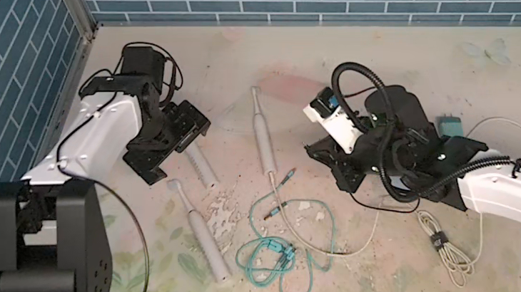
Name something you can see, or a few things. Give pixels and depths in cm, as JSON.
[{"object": "teal coiled charging cable", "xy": [260, 257], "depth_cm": 88.8}]
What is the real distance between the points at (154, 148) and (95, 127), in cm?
21.0
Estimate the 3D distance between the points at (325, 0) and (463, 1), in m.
0.323
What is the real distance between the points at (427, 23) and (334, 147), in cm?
61.8
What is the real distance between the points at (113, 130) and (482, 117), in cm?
75.2
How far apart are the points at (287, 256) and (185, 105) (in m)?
0.304
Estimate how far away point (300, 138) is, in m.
1.035
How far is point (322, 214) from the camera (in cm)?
93.7
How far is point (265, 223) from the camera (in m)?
0.927
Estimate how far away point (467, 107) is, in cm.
110.1
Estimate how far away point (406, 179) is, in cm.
65.3
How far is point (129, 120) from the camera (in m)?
0.629
